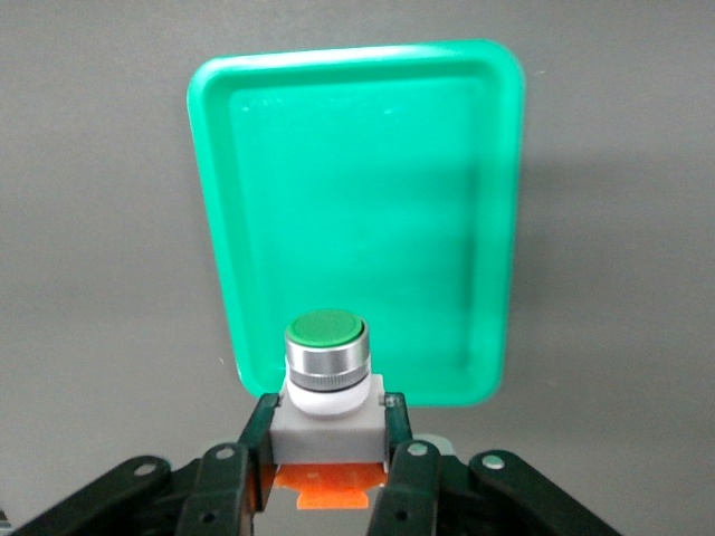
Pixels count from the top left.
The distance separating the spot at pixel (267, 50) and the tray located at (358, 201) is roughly 0.14 m.
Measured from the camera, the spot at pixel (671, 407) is 0.45 m away.
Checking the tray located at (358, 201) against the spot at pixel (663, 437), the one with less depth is the tray located at (358, 201).
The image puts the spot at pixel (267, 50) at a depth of 0.35 m.
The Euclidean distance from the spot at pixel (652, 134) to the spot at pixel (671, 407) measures 0.28 m.
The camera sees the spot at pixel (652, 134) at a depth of 0.35 m.
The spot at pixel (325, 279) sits 0.42 m from the camera.
